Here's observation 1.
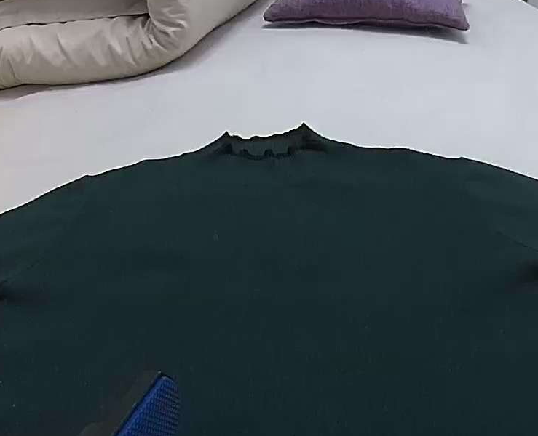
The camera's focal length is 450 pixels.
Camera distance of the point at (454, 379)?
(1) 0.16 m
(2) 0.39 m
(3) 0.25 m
3
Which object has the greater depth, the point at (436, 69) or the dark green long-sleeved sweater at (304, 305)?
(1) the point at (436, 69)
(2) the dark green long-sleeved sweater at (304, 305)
1
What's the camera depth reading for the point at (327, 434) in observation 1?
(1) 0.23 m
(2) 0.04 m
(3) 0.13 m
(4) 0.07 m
1
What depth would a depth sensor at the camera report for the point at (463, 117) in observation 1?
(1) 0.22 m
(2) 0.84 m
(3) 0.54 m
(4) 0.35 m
3
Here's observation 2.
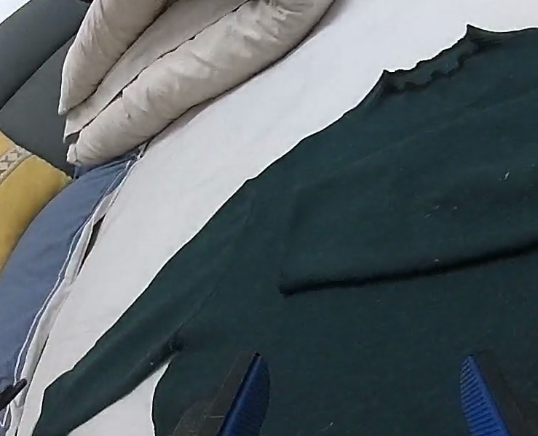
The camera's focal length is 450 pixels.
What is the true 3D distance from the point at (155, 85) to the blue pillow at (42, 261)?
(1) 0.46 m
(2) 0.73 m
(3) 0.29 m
1
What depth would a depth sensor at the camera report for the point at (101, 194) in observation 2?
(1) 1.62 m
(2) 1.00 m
2
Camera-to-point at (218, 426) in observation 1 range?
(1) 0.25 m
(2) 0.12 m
1
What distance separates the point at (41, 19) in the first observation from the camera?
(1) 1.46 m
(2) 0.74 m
2
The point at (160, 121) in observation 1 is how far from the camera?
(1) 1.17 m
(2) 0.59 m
2
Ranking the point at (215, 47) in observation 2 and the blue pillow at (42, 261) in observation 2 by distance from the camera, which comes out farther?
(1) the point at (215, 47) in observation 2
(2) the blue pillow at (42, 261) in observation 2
2
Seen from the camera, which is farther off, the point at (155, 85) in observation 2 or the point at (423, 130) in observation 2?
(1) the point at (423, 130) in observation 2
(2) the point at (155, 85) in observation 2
2
